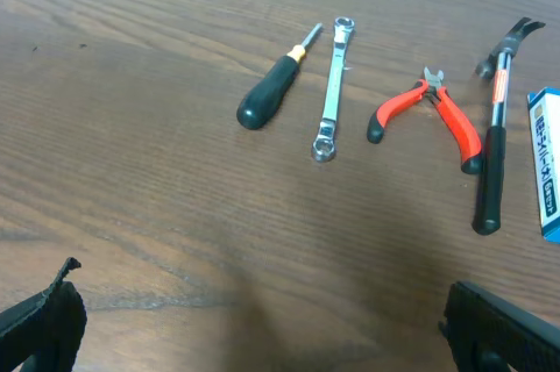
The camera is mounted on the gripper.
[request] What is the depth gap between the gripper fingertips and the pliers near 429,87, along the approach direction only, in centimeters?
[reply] 23.7 centimeters ahead.
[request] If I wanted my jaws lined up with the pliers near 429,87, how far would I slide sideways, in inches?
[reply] Best guess: 5.3 inches right.
